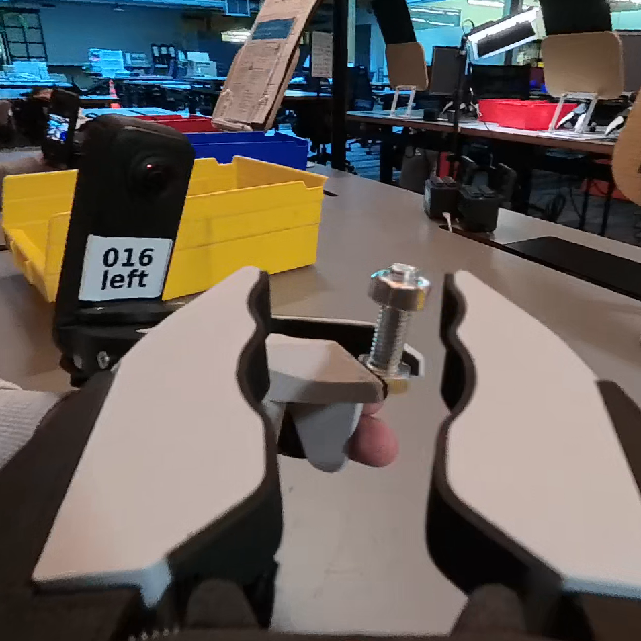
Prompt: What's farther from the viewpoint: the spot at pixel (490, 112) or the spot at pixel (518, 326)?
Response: the spot at pixel (490, 112)

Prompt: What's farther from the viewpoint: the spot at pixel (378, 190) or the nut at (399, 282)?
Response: the spot at pixel (378, 190)

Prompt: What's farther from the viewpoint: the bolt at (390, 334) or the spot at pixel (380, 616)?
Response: the spot at pixel (380, 616)

